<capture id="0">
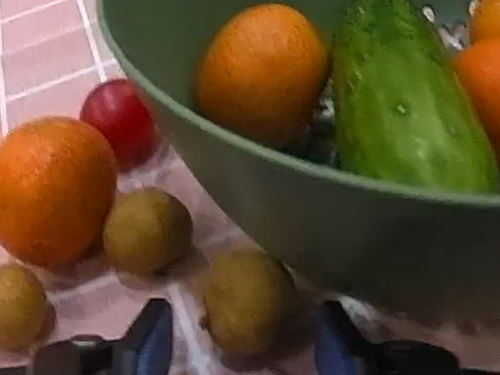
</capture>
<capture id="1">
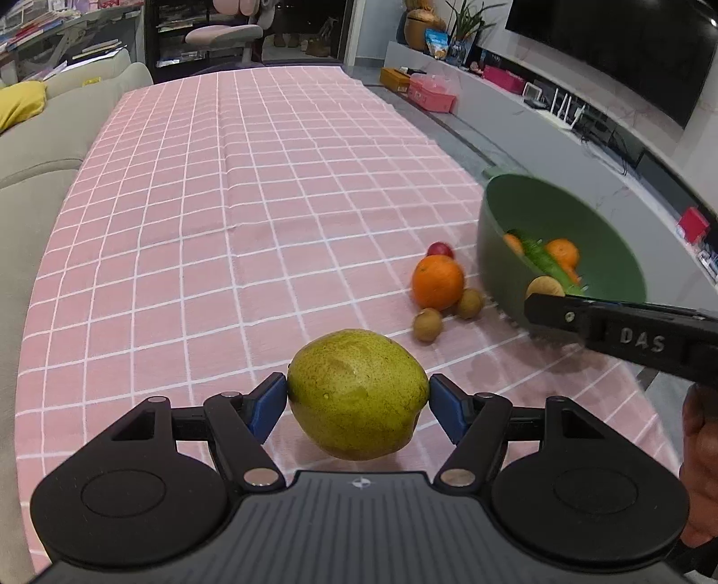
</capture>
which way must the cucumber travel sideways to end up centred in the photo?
left

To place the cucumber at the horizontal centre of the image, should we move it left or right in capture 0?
left

